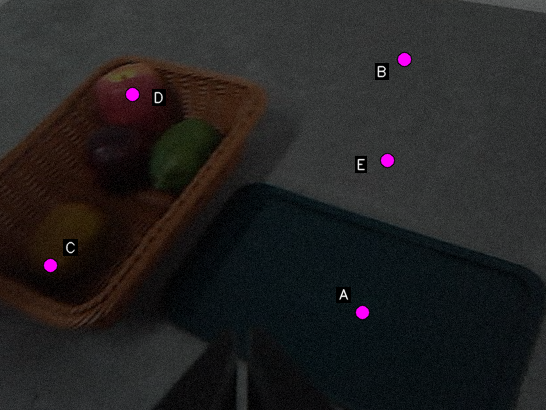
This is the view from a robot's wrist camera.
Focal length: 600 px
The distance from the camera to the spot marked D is 21.9 inches.
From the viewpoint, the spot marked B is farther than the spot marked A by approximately 8.3 inches.
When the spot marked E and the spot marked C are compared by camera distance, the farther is the spot marked E.
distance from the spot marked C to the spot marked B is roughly 17.1 inches
